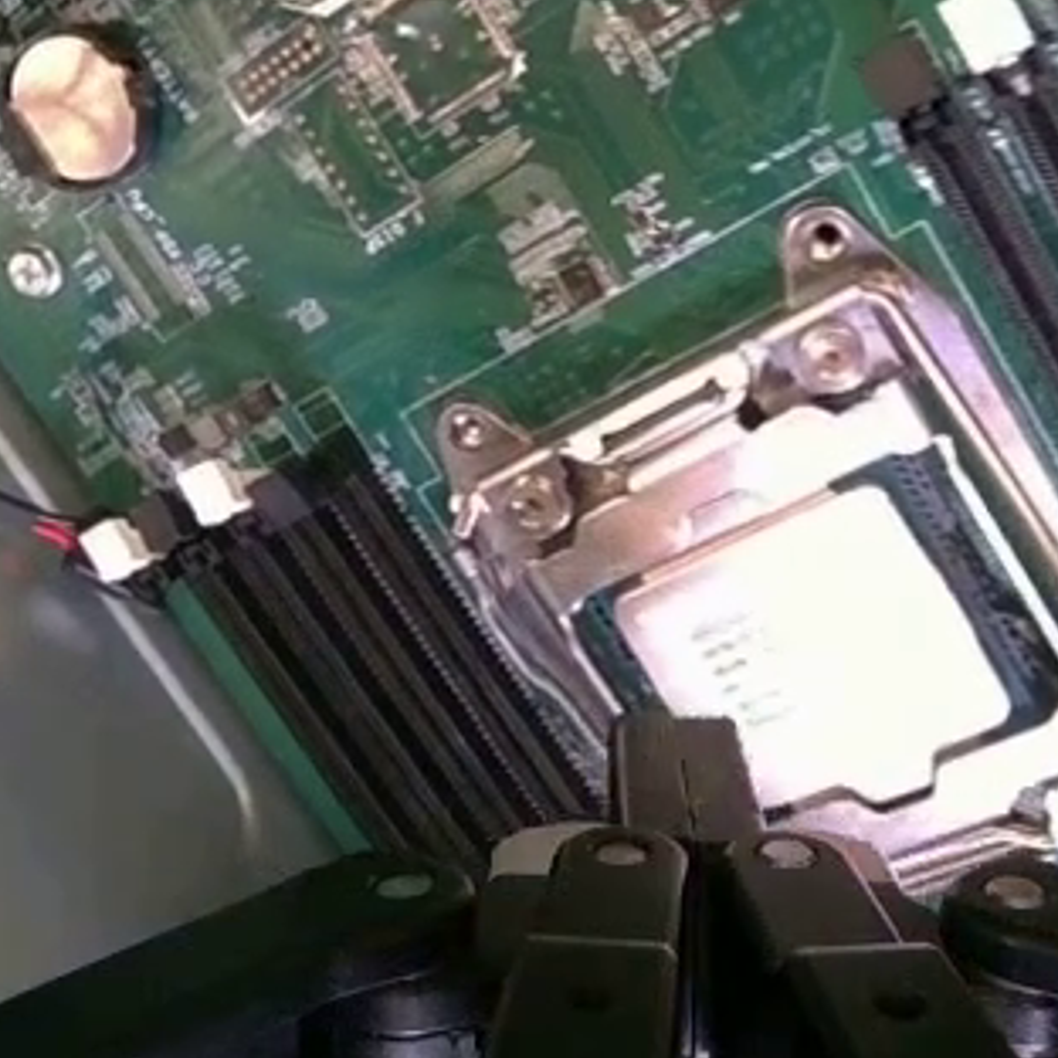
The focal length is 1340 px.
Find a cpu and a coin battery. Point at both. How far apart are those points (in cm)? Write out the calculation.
Cpu: at (829, 639), depth ≈ 17.7 cm
Coin battery: at (69, 100), depth ≈ 18.2 cm
Gap in the image plane ≈ 12.6 cm
Depth gap = 18.2 - 17.7 = 0.5 cm
Distance = √(gap in the image plane² + depth gap²) = √(12.6² + 0.5²) = 12.6 cm
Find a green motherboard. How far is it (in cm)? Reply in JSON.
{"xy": [608, 8], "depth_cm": 16.4}
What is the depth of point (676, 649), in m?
0.18
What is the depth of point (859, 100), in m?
0.16
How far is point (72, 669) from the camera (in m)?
0.20
